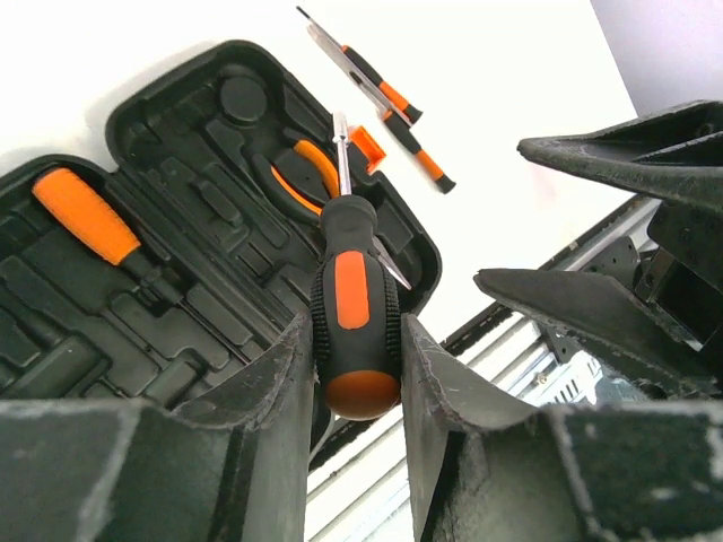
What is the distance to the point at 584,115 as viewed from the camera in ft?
1.84

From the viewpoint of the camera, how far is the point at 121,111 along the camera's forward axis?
278 millimetres

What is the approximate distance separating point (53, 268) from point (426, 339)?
0.25m

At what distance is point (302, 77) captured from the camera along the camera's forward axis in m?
0.38

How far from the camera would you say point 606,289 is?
0.20 meters

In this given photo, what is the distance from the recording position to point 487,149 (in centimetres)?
47.0

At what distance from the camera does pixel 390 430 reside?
372 millimetres

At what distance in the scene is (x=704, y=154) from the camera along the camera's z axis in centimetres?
15.0

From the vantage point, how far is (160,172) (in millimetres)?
294

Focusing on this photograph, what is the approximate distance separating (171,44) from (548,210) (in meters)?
0.41

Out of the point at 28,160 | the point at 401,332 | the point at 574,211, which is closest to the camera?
the point at 401,332

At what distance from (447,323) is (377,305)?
0.29m

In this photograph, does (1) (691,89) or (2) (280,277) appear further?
(1) (691,89)

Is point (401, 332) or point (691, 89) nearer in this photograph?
point (401, 332)

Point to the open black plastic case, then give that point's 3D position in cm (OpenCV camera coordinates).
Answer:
[171,226], at (-12.7, -3.0, 28.7)

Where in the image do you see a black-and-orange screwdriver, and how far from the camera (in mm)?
[353, 288], 142 mm

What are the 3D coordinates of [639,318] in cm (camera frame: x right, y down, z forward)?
(11.5, 2.0, 18.2)

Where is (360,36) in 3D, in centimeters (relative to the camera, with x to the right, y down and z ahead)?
(-0.4, -22.2, 41.3)

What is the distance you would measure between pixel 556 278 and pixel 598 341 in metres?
0.04
